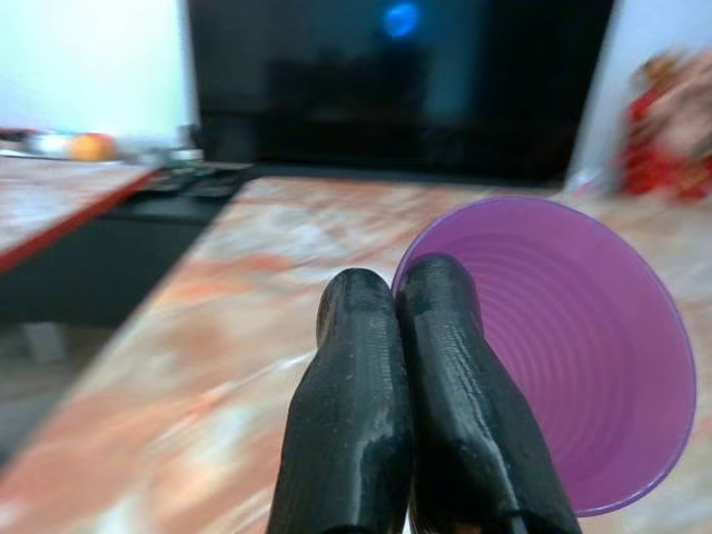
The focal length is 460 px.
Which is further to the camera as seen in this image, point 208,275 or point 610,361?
point 208,275

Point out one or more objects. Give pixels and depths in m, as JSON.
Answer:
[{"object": "cup", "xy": [579, 355], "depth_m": 0.132}]

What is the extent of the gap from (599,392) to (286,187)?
2.440 ft

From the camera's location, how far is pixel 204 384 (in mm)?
320

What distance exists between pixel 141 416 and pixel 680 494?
0.332 m

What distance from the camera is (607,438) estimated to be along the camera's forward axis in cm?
11.5

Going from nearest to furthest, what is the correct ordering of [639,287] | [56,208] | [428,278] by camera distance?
[428,278] → [639,287] → [56,208]

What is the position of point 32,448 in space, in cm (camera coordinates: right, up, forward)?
(-19.0, -10.7, 26.0)

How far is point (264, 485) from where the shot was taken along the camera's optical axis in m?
0.249

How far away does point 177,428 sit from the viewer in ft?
0.923

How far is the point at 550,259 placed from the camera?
13.4 centimetres

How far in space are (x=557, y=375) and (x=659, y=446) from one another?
0.107 feet

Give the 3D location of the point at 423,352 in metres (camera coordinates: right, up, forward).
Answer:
(0.010, -0.014, 0.071)

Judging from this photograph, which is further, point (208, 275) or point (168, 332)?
point (208, 275)

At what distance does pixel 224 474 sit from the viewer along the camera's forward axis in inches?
10.00

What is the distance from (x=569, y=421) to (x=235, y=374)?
258mm

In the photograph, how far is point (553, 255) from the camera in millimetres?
133

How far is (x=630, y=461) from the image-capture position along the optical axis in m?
0.107
